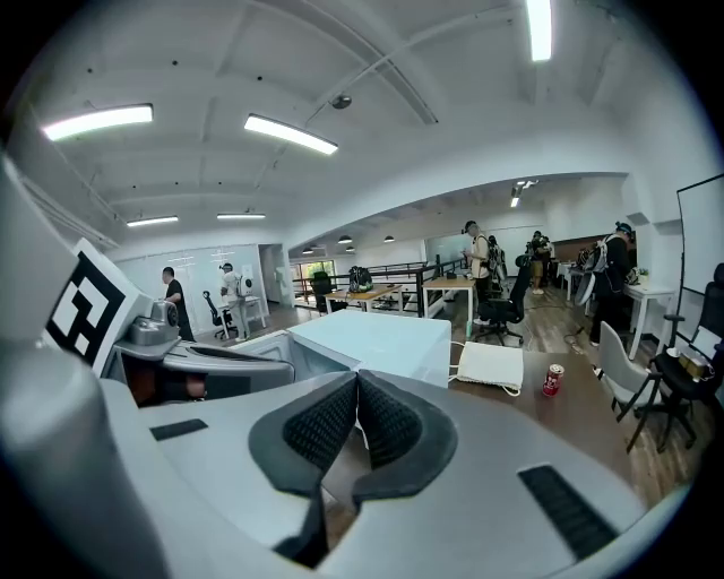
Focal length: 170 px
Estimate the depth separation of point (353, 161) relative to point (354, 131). That's about 2.4 feet.
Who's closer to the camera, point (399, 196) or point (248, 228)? Point (399, 196) is nearer.
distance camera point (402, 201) 8.7 feet, roughly.
